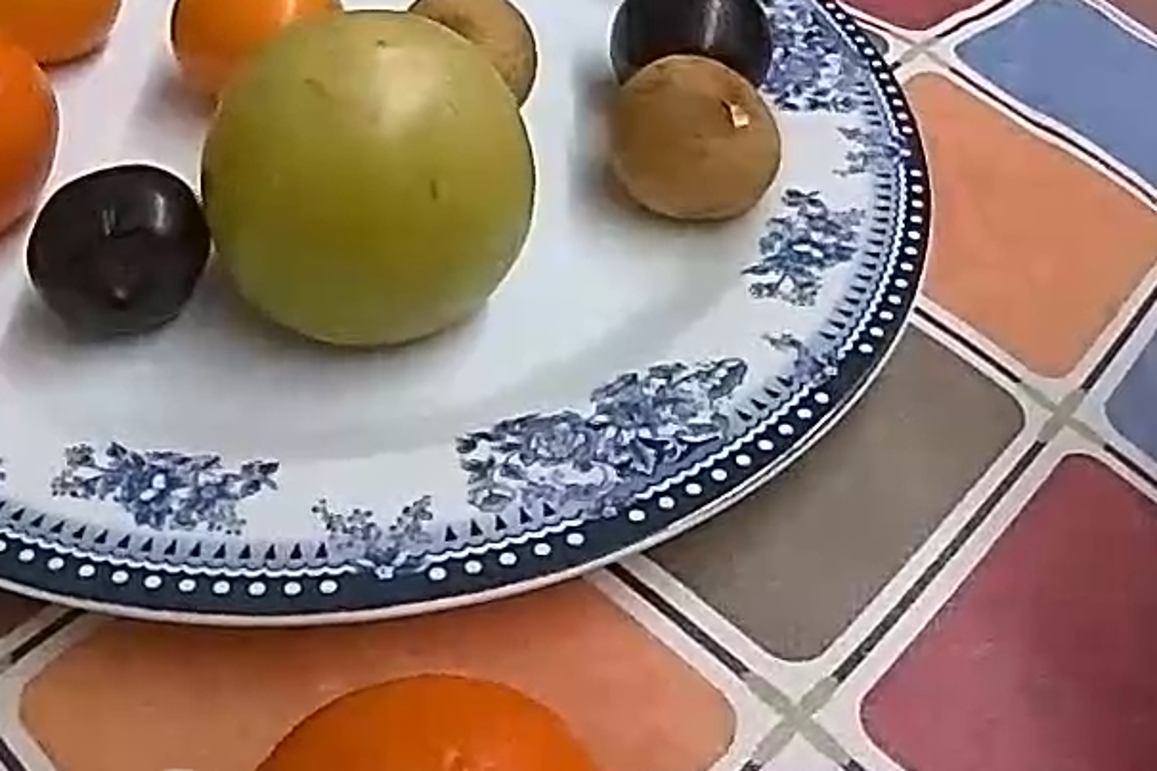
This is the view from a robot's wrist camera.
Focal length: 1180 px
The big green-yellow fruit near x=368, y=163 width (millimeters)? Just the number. 46
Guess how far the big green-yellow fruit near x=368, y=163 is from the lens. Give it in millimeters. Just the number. 150
